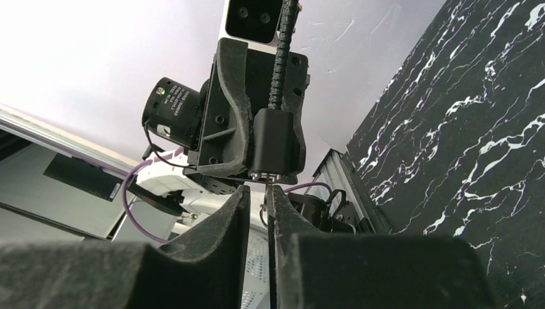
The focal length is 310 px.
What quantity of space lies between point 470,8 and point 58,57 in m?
0.87

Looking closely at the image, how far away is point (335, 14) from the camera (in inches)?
26.56

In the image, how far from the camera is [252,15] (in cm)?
24.4

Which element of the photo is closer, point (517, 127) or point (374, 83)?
point (517, 127)

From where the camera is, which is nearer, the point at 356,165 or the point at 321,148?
the point at 356,165

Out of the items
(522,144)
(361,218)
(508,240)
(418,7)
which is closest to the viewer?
(508,240)

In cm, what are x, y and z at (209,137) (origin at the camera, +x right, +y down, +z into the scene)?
(-4.2, -1.1, 20.4)

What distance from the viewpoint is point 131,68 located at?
0.72 meters

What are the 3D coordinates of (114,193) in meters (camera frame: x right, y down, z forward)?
(-0.494, 0.121, 0.949)

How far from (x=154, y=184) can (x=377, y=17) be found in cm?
58.4

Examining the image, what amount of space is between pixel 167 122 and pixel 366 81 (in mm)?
569

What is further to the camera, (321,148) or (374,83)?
(321,148)

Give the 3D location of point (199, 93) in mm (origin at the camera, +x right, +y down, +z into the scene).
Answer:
(-73, -61, 307)

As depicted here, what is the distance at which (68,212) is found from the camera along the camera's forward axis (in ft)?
10.11

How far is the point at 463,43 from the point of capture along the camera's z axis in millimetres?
510

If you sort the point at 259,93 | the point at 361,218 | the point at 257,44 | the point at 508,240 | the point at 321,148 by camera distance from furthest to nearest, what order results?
the point at 321,148 > the point at 361,218 > the point at 508,240 > the point at 257,44 > the point at 259,93

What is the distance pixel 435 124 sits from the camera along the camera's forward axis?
1.599 feet

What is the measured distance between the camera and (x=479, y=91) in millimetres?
430

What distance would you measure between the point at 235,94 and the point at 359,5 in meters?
0.60

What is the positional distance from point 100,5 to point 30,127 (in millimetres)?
353

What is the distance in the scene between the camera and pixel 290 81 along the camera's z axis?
0.22m

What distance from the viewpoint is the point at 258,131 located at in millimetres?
143

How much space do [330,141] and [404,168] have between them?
1.007 ft
